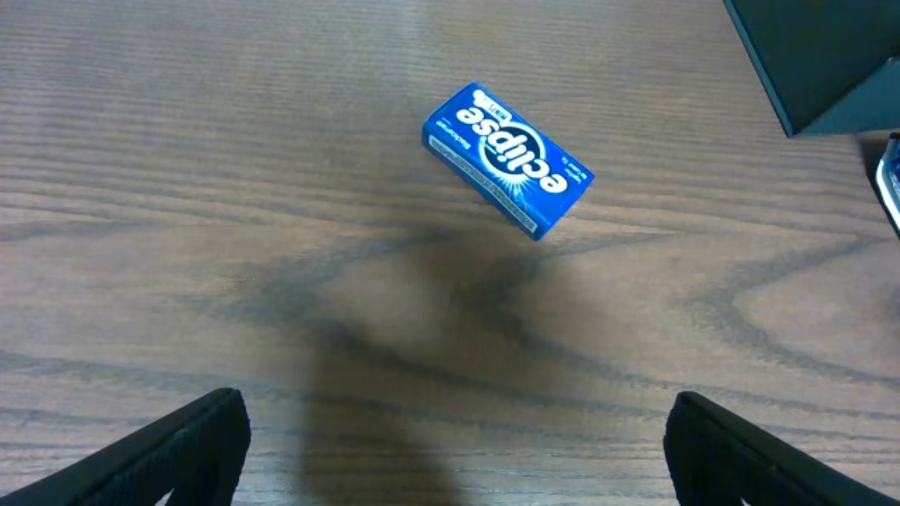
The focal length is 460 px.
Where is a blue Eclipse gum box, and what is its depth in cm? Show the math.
Location: (529, 177)
Edge pixels: (444, 104), (567, 210)
Apparent span = sqrt((567 - 444)**2 + (210 - 104)**2) = 162 px
True span ~ 7.7 cm
Depth = focal length * true span / apparent span = 460 * 7.7 / 162 = 21.9 cm
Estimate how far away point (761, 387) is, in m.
0.20
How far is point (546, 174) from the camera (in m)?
0.21
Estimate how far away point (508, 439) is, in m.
0.19
